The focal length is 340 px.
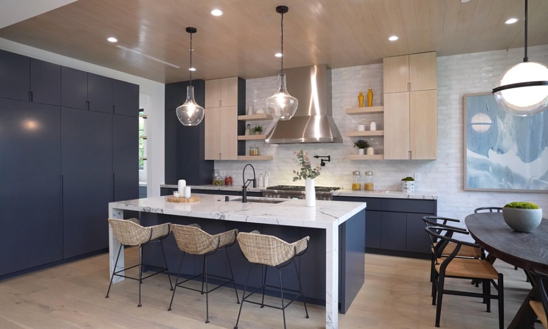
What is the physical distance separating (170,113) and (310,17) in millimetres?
3855

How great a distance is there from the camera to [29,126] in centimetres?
407

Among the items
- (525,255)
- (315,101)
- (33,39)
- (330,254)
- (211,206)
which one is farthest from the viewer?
(315,101)

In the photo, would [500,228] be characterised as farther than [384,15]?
No

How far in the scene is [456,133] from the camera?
489cm

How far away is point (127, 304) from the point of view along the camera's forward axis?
10.4ft

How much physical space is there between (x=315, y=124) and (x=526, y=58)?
3040 millimetres

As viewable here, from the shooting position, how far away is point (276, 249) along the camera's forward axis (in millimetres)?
2500

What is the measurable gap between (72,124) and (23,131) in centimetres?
60

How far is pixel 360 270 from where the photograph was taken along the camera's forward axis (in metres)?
3.50

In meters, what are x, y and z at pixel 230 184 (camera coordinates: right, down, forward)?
(-0.81, 0.38, 6.38)

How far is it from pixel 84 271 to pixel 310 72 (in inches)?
167

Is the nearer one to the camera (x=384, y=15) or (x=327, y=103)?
(x=384, y=15)

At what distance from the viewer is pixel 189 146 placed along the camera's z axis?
252 inches

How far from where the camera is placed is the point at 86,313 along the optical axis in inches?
118

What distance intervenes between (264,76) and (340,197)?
8.65ft

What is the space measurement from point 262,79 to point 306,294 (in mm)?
4203

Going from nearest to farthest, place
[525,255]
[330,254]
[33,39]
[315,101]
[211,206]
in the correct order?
[525,255] → [330,254] → [211,206] → [33,39] → [315,101]

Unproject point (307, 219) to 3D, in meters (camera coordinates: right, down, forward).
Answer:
(0.27, 0.43, 2.68)

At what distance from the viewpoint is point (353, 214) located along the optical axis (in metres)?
3.12

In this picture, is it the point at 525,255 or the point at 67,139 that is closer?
the point at 525,255

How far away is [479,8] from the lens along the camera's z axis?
340 cm

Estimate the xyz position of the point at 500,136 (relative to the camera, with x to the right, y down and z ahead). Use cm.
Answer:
(311, -38, 466)
